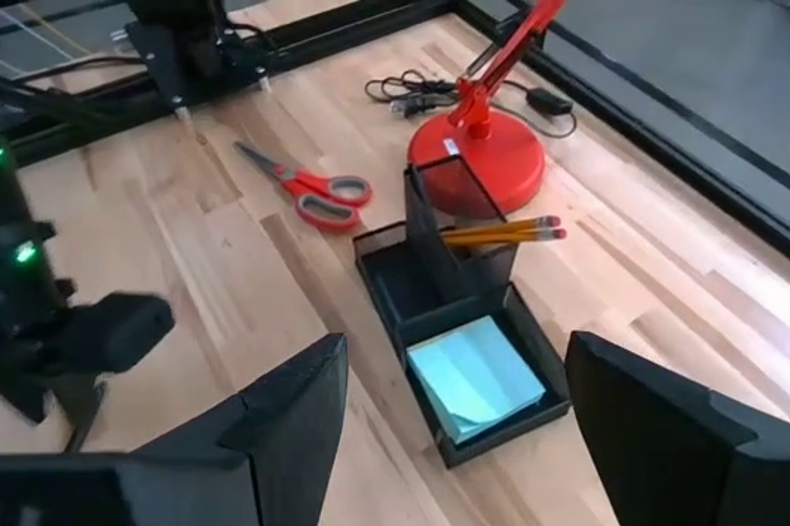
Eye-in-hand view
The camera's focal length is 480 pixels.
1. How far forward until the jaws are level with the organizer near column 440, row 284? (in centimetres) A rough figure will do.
28
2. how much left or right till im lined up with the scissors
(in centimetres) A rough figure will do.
left 10
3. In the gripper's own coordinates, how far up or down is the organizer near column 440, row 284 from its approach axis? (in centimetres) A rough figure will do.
down 10
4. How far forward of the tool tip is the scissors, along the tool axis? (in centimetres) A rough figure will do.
40
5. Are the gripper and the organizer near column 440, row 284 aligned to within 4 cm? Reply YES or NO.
NO
